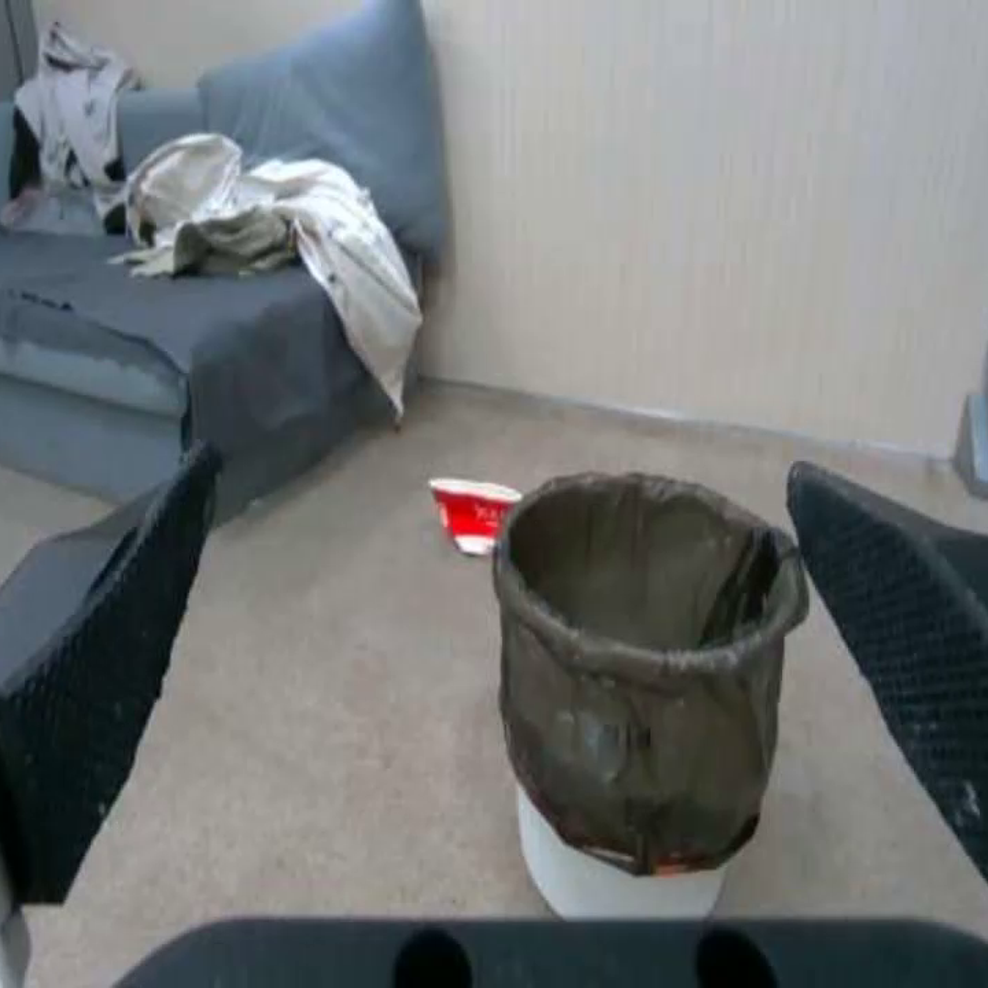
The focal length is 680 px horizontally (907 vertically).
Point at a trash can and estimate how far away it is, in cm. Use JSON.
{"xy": [652, 598], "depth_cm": 67.4}
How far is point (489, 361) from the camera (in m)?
1.663
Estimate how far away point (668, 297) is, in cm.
144.4
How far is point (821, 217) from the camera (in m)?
1.288
